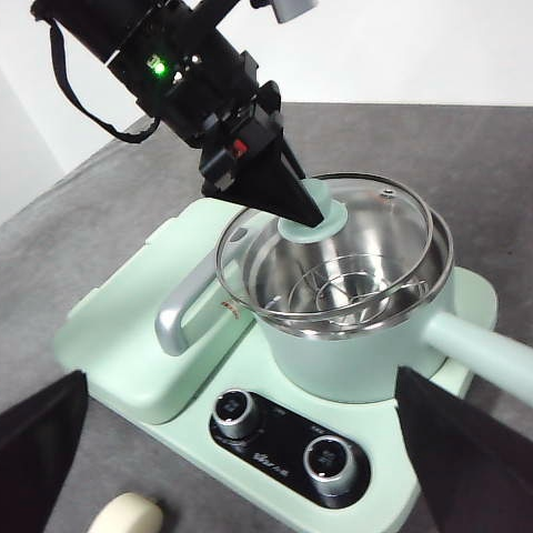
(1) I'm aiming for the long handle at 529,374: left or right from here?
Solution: Right
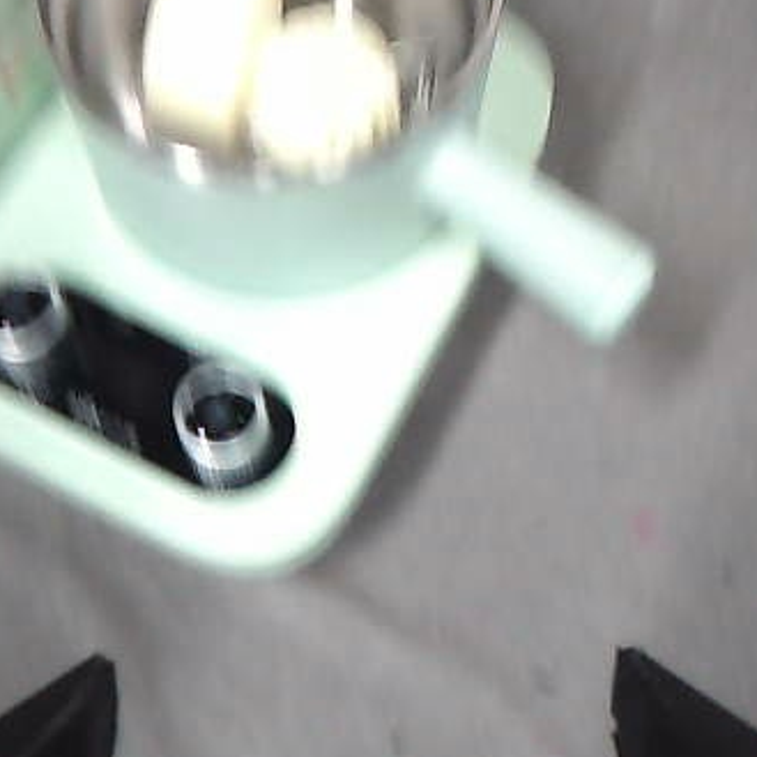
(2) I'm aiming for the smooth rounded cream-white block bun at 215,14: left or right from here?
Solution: Left
